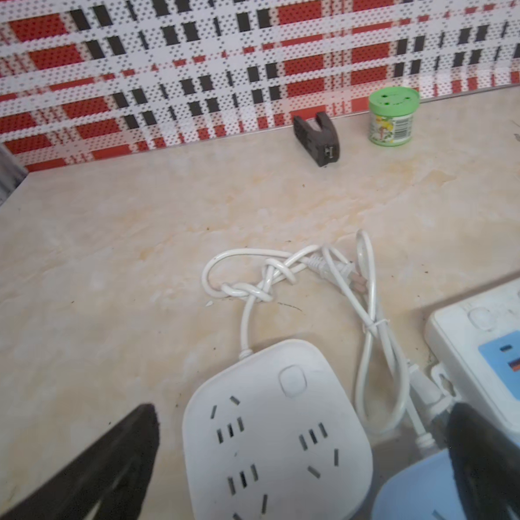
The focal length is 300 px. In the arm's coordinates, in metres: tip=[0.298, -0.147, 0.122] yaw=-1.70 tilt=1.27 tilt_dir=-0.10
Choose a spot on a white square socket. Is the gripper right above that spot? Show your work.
White square socket: at (267, 389)
Spot straight below the gripper: (317, 485)
Gap right in the picture ≈ -0.029 m
Gap up in the picture ≈ 0.047 m
Picture right, in the arm's axes = (cos(yaw), sin(yaw)) = (cos(-1.70), sin(-1.70)) = (-0.129, -0.992)
Picture up, in the arm's axes = (-sin(yaw), cos(yaw)) = (0.992, -0.129)
Move = gap right × picture right + gap up × picture up = -0.029 × (-0.129, -0.992) + 0.047 × (0.992, -0.129) = (0.050, 0.023) m
Goal = tip + move = (0.298, -0.147) + (0.050, 0.023) = (0.348, -0.124) m
Distance to move = √(0.050² + 0.023²) = 0.055 m
Lined up (within 0.02 m)? 0.055 ≥ 0.02, so no
